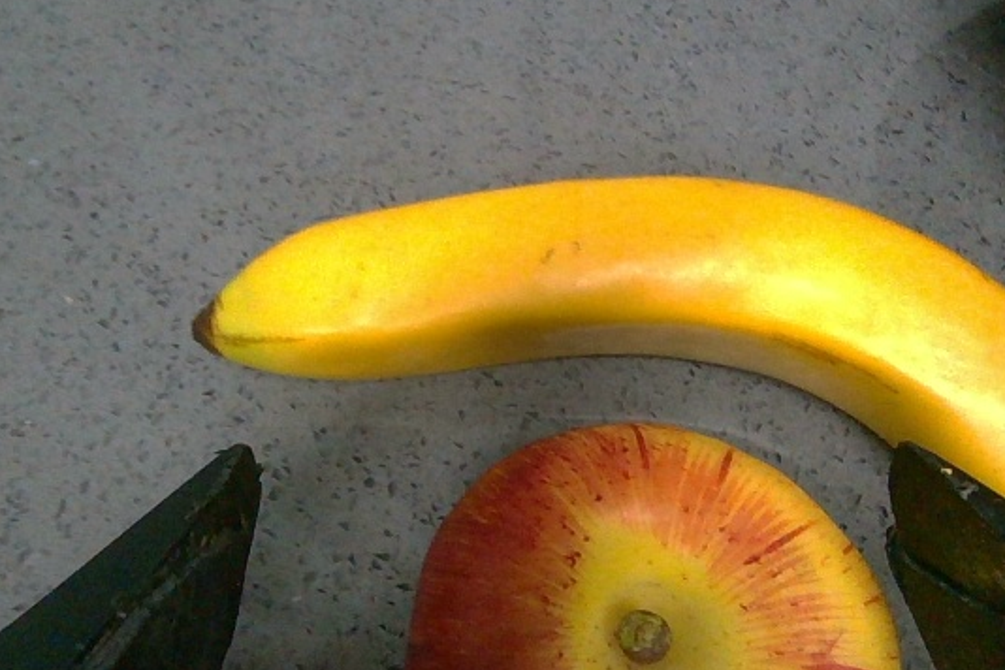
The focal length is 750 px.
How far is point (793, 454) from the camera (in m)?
0.164
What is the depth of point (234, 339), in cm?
15.4
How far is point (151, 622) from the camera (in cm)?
7.3
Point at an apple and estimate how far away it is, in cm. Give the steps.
Pixel: (655, 599)
Edge pixels: (420, 581), (876, 581)
Apparent size = 876 - 420 = 456 px
Actual size: about 6.0 cm
Distance from the camera = focal length * actual size / apparent size = 750 * 6.0 / 456 = 9.9 cm
